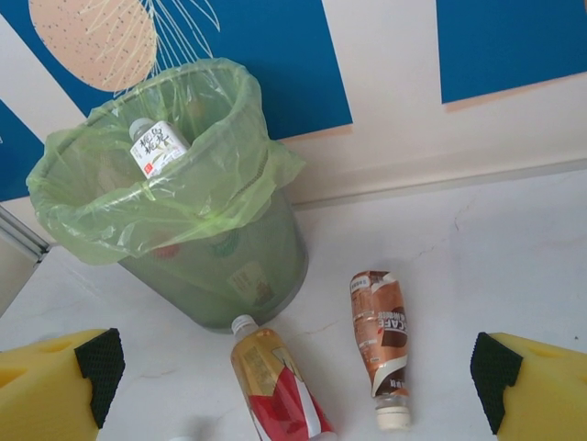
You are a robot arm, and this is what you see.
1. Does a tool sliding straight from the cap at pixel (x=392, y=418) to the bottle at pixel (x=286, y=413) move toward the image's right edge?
no
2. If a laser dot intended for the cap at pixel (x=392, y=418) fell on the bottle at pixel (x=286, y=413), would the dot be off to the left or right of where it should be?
left
